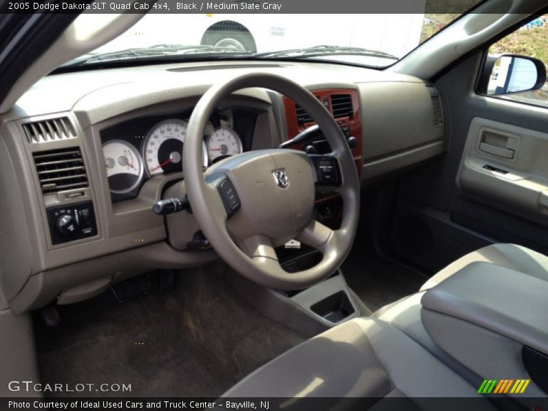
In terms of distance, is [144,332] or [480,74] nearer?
[144,332]

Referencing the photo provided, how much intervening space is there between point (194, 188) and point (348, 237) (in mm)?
493

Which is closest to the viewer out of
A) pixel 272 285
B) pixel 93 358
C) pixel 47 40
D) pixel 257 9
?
pixel 47 40

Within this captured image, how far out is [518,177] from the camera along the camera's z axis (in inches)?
84.4

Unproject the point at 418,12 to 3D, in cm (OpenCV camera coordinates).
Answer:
(79, -106, 270)

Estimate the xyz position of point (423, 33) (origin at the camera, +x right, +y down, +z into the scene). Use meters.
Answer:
(0.74, -0.85, 2.44)

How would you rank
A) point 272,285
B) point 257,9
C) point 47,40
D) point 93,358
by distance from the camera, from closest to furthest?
point 47,40 → point 272,285 → point 93,358 → point 257,9

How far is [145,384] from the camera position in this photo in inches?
71.7

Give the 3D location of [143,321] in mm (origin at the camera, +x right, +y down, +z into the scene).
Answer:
(-522, 463, 1974)

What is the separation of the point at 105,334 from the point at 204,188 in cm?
106

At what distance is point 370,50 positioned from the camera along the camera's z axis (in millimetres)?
2561

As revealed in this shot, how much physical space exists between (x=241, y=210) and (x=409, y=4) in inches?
85.3

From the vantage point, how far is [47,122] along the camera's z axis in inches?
49.1

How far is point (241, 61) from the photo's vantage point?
2167 millimetres

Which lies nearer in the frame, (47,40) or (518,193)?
(47,40)

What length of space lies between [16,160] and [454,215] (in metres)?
1.95

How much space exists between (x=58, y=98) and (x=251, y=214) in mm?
603

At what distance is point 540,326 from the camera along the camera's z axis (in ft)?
3.37

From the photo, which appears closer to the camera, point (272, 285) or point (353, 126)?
point (272, 285)

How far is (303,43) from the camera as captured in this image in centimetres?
241

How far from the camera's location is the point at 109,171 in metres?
1.41

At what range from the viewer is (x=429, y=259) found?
2519 millimetres

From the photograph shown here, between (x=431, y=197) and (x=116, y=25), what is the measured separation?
1999 millimetres
